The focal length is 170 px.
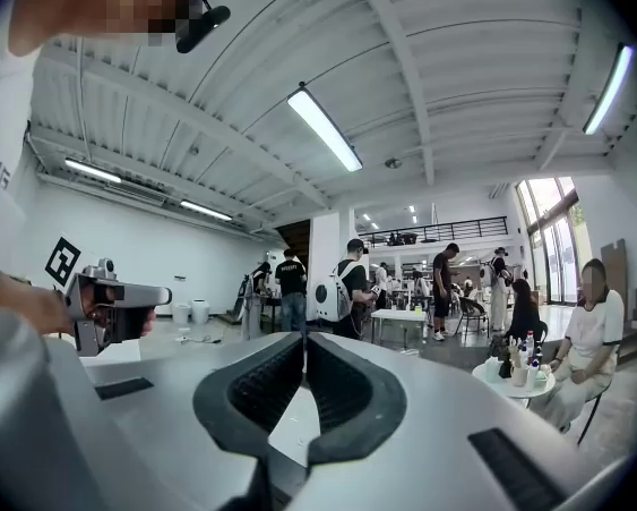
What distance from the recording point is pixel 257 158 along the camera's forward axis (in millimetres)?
1948

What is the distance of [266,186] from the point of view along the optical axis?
9.677ft

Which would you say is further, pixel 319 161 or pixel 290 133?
pixel 319 161

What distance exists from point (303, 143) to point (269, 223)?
2554 mm

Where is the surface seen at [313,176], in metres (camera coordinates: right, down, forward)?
(-0.063, -1.292, 2.643)

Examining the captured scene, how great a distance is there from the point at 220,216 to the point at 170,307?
2.70 metres

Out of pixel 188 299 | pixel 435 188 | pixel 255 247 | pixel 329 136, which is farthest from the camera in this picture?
pixel 255 247

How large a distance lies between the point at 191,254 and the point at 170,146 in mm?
2970

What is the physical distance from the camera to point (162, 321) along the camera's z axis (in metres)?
3.00

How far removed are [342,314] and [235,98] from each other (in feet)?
7.69

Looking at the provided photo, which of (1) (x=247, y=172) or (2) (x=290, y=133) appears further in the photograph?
(1) (x=247, y=172)

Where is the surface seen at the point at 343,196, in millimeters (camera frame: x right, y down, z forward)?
(479, -1112, 3145)

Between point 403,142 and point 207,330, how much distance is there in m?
4.77

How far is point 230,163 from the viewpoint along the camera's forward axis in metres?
2.24

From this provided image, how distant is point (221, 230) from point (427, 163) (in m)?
4.79

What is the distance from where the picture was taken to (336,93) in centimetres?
123.8

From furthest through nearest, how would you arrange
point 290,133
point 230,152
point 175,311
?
1. point 175,311
2. point 230,152
3. point 290,133

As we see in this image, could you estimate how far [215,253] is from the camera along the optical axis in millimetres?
4400

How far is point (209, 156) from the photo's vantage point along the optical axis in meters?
2.03

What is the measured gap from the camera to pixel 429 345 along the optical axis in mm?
2203

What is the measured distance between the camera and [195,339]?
2525 mm

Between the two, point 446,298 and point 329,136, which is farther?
point 446,298

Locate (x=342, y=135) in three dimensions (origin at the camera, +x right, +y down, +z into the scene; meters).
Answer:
(0.245, -1.158, 1.456)
